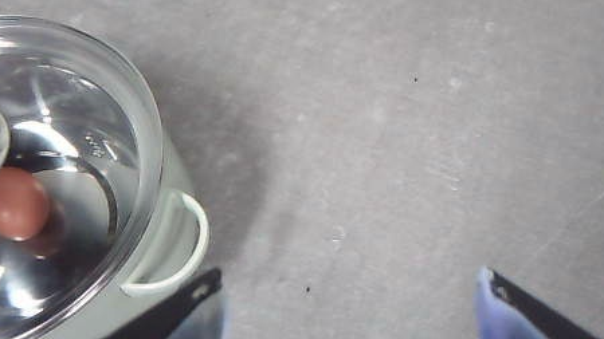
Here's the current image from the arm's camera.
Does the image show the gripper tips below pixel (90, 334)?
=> no
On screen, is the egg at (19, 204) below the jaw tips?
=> no
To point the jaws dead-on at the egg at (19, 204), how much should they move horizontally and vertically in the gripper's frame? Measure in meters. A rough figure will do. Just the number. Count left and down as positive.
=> +0.23, +0.11
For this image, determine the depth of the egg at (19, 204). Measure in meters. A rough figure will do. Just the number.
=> 0.43
